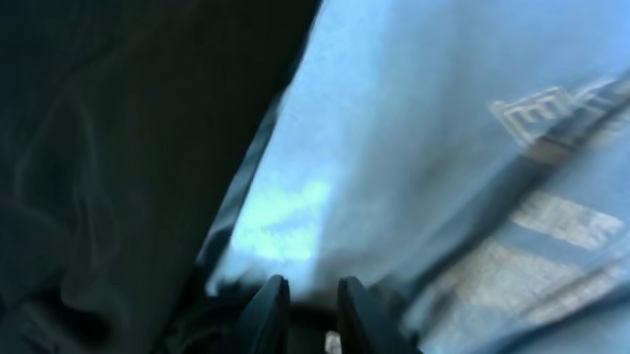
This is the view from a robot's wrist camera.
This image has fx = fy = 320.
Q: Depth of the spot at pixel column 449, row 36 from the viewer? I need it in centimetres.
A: 12.2 centimetres
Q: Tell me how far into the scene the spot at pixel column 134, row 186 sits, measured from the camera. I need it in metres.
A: 0.183 metres
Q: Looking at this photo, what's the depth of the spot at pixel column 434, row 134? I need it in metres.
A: 0.136 metres
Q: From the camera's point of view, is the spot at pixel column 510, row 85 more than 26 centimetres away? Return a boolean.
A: false
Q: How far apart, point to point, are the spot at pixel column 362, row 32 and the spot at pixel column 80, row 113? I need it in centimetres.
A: 16.3 centimetres
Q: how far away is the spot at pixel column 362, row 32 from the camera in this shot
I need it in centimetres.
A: 12.8 centimetres
